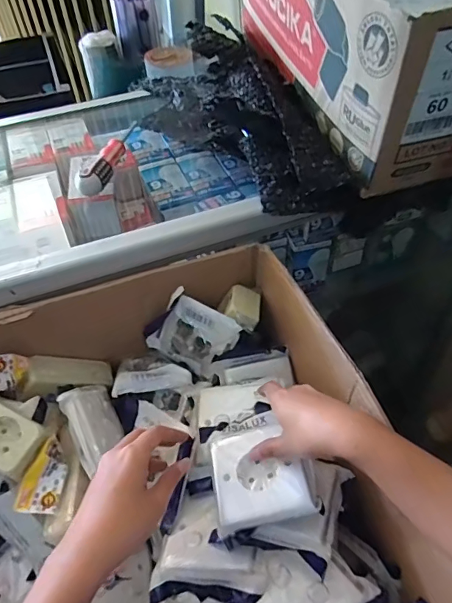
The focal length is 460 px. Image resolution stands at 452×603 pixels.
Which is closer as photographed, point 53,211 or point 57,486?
point 57,486

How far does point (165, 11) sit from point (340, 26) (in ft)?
4.950

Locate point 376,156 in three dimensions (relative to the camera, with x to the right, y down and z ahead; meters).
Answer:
(0.164, -0.158, 0.500)

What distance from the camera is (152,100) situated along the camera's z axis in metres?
0.775

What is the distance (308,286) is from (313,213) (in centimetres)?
23.0

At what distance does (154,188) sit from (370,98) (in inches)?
14.08

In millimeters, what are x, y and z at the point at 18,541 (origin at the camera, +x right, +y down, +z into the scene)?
(-222, 257, 488)

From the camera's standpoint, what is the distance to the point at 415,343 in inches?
44.33

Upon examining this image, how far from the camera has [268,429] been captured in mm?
457

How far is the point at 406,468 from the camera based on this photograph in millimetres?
324

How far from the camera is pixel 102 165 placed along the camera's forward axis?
0.583m

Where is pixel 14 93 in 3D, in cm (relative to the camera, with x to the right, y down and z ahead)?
(-87.9, -86.7, 190.4)

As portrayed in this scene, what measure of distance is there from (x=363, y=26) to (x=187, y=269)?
1.042 feet

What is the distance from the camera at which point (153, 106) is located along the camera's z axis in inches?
30.25

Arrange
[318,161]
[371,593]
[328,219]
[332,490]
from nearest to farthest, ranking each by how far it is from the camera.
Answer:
[371,593]
[332,490]
[318,161]
[328,219]

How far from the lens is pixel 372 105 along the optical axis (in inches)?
18.50

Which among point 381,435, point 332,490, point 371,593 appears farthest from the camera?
point 332,490

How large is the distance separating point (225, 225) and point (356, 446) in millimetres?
320

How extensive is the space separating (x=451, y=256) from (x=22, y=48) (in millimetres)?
2229

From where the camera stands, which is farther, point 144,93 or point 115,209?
point 144,93

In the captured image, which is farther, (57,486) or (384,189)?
(384,189)

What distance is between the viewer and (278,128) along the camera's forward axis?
22.07 inches

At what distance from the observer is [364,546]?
0.465 meters
